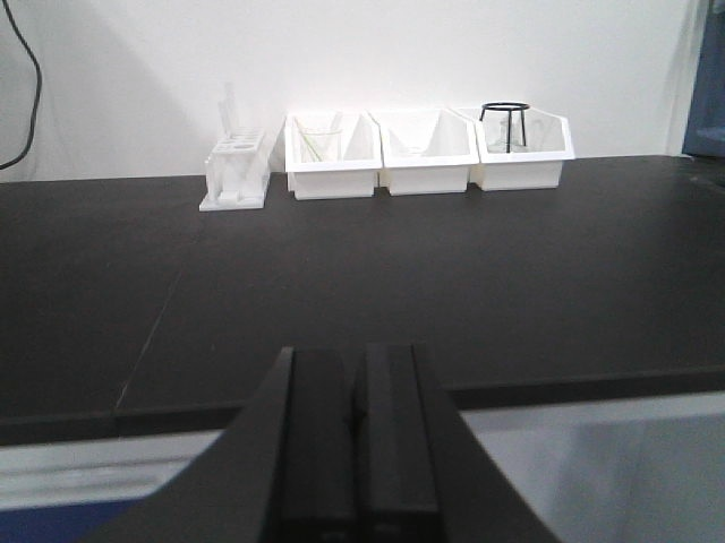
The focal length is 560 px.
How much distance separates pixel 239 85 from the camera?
41.49 inches

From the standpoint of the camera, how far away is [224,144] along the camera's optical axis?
89.8 centimetres

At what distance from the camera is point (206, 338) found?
51.5 centimetres

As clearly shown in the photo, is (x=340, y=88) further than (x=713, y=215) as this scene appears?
Yes

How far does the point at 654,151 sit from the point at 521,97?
31.5cm

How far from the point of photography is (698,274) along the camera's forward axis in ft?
2.022

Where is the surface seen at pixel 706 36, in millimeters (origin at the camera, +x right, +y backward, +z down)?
(681, -1070, -401)

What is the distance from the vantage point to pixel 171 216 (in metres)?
0.856

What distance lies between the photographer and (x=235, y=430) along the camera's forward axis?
8.8cm

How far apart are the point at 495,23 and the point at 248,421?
109.4 centimetres

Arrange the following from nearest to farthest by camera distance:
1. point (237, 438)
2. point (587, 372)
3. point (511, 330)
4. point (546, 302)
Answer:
1. point (237, 438)
2. point (587, 372)
3. point (511, 330)
4. point (546, 302)

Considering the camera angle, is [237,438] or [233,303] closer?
[237,438]

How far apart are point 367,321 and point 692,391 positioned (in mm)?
277

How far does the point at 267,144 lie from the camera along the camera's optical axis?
1054mm

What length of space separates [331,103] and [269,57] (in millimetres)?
142

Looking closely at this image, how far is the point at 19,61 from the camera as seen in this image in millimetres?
1005

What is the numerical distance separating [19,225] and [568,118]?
0.999m

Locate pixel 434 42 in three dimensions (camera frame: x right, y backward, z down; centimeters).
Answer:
(16.0, -105.2, -38.4)

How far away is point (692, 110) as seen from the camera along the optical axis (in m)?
1.123

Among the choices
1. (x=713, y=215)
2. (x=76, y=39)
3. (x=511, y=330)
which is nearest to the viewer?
(x=511, y=330)

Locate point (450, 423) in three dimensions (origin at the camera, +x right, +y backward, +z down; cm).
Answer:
(1.7, -9.2, 2.9)

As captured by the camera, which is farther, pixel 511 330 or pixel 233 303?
pixel 233 303

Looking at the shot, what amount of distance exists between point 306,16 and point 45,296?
673 millimetres
